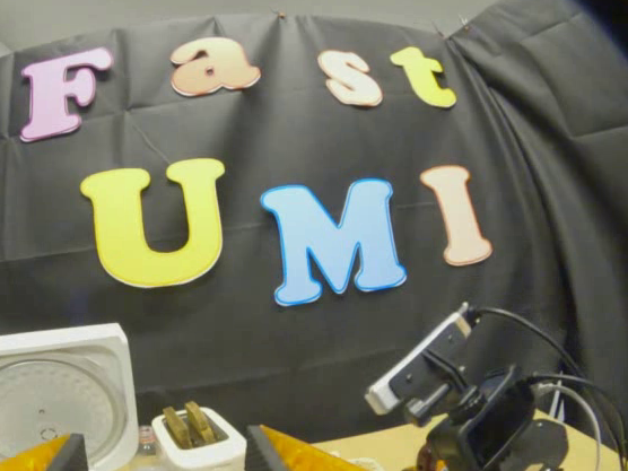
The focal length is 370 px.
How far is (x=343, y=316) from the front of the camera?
2.956 feet

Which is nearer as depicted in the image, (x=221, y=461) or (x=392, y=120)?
(x=221, y=461)

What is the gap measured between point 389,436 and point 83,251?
91.7 centimetres

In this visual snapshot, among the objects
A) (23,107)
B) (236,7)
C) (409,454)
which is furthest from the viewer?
(236,7)

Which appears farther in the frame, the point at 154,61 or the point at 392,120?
the point at 392,120

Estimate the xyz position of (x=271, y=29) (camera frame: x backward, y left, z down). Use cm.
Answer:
(-104.6, 5.5, -78.1)

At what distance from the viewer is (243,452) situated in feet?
1.537

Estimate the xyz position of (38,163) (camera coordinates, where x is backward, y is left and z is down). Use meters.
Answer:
(-0.732, 0.695, -0.247)

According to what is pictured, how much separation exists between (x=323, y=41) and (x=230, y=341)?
1.111 metres

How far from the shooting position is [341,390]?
0.868 meters

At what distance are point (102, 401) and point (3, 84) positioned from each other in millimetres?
1119

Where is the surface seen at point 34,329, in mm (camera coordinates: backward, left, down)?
(-637, 649, 254)

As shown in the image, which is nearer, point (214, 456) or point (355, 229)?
point (214, 456)

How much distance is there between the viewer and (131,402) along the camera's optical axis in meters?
0.384

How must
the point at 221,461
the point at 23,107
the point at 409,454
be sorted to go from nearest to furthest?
the point at 221,461
the point at 409,454
the point at 23,107

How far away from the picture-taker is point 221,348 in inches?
31.31

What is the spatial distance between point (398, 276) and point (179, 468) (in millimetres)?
734

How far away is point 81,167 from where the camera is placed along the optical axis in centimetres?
77.3

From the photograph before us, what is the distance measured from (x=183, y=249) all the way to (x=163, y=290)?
12.4 cm

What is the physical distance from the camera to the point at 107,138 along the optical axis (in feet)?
2.670

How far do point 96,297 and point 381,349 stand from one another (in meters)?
0.745

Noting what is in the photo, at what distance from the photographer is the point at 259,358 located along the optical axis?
32.23 inches

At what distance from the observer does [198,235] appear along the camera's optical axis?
2.713ft
